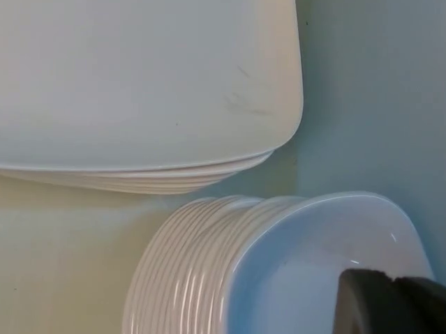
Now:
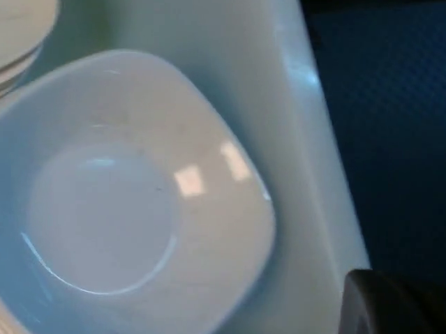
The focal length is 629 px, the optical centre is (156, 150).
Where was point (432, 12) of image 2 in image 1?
out of view
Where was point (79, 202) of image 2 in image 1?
[288, 314]
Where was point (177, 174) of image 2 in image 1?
hidden
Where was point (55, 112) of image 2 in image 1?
[302, 231]
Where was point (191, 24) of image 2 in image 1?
[412, 167]
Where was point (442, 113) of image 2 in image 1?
out of view
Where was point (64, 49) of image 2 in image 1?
hidden
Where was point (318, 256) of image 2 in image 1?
out of view
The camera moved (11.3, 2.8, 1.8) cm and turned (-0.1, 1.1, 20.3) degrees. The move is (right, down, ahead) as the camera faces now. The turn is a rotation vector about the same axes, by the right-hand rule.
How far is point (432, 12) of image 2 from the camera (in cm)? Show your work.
Match in image 1: out of view, so can't triangulate
Depth by eye ≈ 55.3 cm
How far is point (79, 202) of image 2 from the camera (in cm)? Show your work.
Match in image 1: (288, 314)
Lens distortion: small
Corrected for the turn = (288, 314) rotated by (0.1, -1.1, -20.3) degrees = (324, 259)
Shift in x = 324 - 79 = 245 px
Pixels from centre = 324 - 156 = 168 px
Depth = (focal length × move right - pixels from centre × move ahead) / shift = (629 × 11.3 - 168 × 1.8) / 245 = (7107.7 - 302.4) / 245 = 6805.3 / 245 = 27.8 cm
